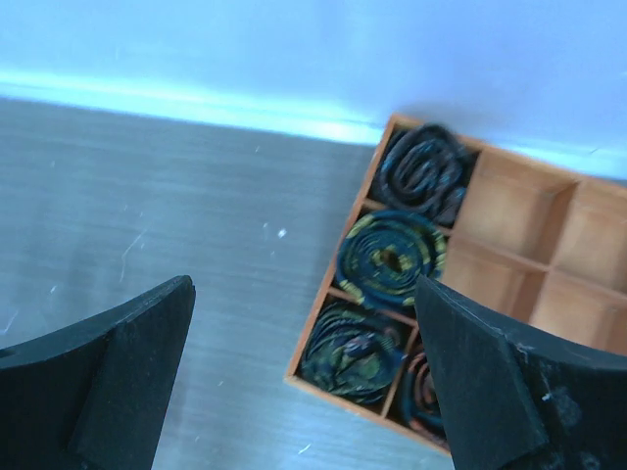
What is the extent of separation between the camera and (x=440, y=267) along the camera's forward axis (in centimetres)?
32.0

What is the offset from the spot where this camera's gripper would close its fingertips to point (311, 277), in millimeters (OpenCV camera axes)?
(5, 21, 238)

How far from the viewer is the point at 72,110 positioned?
0.447 m

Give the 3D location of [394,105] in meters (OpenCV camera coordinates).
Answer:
(0.082, -0.128, 0.365)

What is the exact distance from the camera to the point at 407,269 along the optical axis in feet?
1.072

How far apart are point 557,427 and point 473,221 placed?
331 millimetres

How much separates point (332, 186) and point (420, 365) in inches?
7.54

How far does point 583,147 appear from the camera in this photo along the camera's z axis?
37.5cm

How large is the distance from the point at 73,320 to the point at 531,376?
0.452 metres

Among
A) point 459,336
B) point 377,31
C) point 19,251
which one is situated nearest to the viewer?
point 459,336

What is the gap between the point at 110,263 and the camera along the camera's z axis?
414mm

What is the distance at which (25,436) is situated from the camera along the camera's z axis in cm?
6.4

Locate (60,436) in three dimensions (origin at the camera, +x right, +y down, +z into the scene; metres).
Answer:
(-0.047, 0.037, 0.071)

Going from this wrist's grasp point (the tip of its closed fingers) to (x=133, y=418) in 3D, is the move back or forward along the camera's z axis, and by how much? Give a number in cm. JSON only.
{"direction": "back", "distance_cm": 5.0}

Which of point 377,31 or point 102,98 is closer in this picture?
point 377,31

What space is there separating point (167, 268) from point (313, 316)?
0.174m

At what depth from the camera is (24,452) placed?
0.066 meters

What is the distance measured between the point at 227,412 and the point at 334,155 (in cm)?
28.2

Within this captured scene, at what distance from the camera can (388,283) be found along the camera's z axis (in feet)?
1.074

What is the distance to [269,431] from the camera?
1.216 ft

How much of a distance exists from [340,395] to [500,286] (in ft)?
0.593

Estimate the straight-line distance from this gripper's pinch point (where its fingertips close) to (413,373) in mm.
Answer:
204

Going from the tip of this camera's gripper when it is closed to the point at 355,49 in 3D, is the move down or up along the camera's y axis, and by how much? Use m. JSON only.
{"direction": "up", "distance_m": 0.165}

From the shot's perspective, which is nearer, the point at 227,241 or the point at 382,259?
the point at 382,259

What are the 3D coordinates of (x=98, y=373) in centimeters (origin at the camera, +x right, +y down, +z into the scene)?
(-4.6, 2.9, 8.3)

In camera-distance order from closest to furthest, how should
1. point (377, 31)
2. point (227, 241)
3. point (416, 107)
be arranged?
point (377, 31) → point (416, 107) → point (227, 241)
